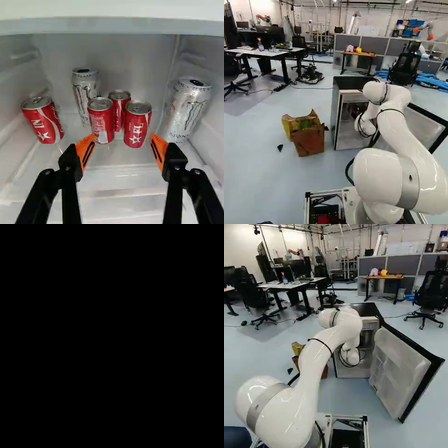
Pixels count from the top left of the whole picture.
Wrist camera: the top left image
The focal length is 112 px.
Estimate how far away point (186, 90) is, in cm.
19.2
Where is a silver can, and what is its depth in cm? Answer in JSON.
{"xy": [188, 112], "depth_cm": 20.5}
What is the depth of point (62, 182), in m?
0.106
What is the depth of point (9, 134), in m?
0.203
